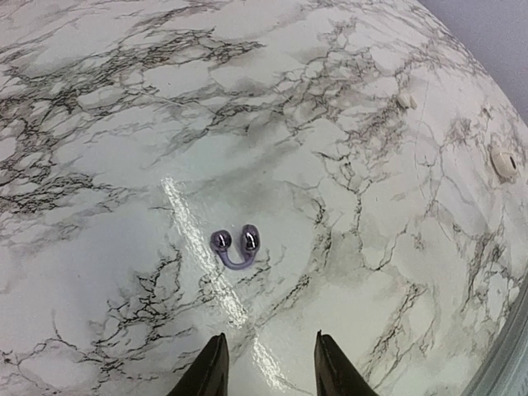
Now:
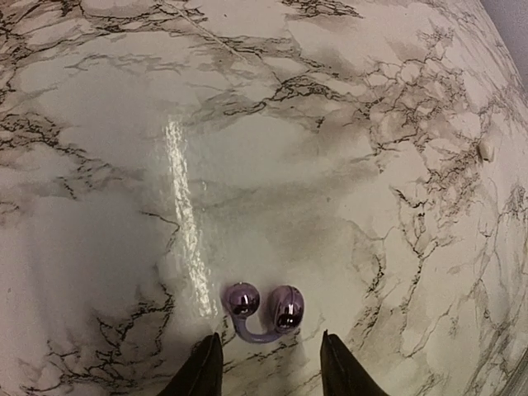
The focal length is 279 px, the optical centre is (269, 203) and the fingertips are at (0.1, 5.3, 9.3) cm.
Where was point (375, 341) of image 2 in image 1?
[337, 260]
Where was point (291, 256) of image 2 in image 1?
[248, 211]
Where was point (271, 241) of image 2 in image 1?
[232, 205]
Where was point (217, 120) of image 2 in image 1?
[181, 147]
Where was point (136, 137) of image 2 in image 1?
[137, 169]
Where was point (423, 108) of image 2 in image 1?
[330, 91]
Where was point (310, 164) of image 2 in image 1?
[246, 155]
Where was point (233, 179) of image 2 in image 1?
[199, 177]
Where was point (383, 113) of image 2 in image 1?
[294, 106]
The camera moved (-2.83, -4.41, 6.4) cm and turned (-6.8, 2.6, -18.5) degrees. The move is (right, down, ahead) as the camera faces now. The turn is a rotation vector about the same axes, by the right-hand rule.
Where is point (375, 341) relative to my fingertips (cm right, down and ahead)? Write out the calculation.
In image 1: (337, 260)
Lens distortion: too large to triangulate
Estimated depth: about 12.6 cm
Right of the camera: about 5.6 cm
Down from the camera: about 7.2 cm
From the fingertips = (right, down, depth) - fingertips = (5.6, 7.2, 12.6) - (0.1, 5.3, 9.3) = (5.5, 1.9, 3.3) cm
Between the fingers? no
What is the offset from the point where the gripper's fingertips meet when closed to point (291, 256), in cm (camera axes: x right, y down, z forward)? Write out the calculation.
In image 1: (248, 211)
Lens distortion: small
Without the rotation = (248, 211) rotated by (6.8, -2.6, 18.5) degrees = (239, 169)
Shift in y = 169 - 256 = -87 px
Pixels from centre = 169 - 203 = -34 px
Depth = (focal length * move down - pixels from centre * move ahead) / shift = (279 * (-4.41) - (-34) * 6.4) / (-87) = (-1230.39 - (-217.6)) / (-87) = -1012.79 / (-87) = 11.6 cm
Right of the camera = (x - centre x) * depth / focal length = (291 - 269) * 11.6 / 279 = 0.9 cm
Down from the camera = (y - centre y) * depth / focal length = (256 - 203) * 11.6 / 279 = 2.2 cm
From the fingertips = (right, down, depth) - fingertips = (0.9, 2.2, 11.6) - (0.1, 5.3, 9.3) = (0.8, -3.1, 2.3) cm
Between the fingers? no
